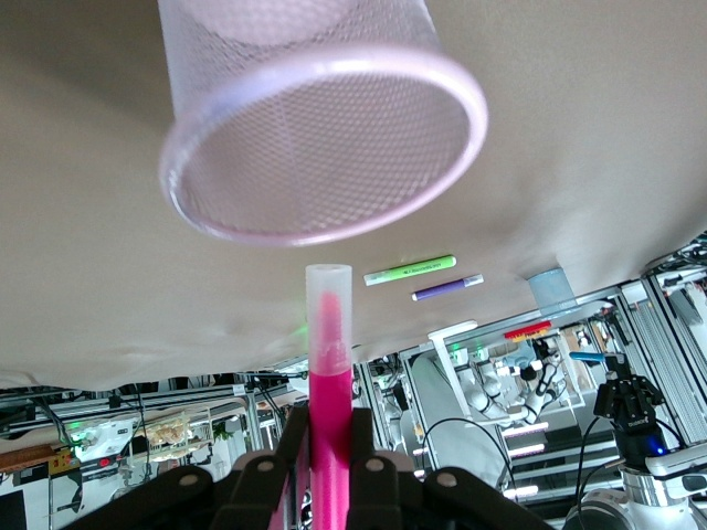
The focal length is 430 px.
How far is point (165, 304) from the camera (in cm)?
48.2
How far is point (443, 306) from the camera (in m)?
1.037
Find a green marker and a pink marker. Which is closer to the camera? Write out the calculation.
Green marker: pixel (445, 262), depth: about 59.4 cm
Pink marker: pixel (327, 281), depth: about 13.0 cm
Depths: 13.0 < 59.4
Answer: pink marker
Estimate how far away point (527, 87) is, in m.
0.269
